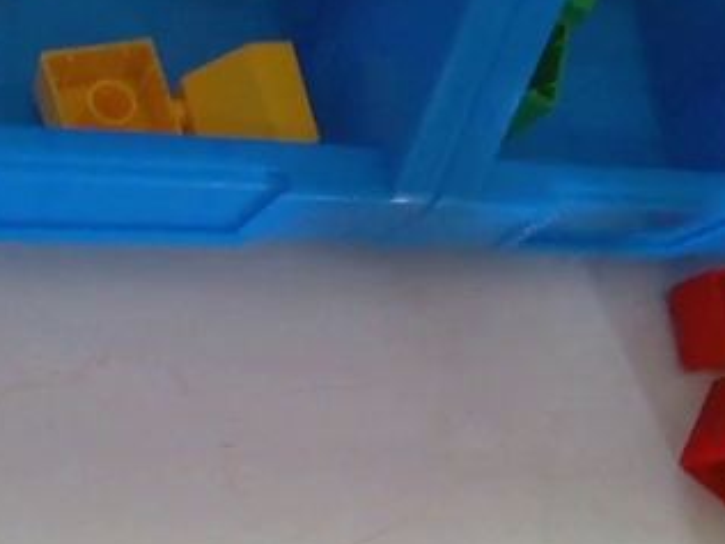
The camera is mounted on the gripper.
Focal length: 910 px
measured depth of the tray at (106, 193) (cm): 21.0
the surface at (632, 184) depth estimate (cm): 27.2
sensor-to-surface at (404, 517) distance (cm): 26.8
dist the surface at (102, 37) to the tray at (106, 193) (cm): 8.1
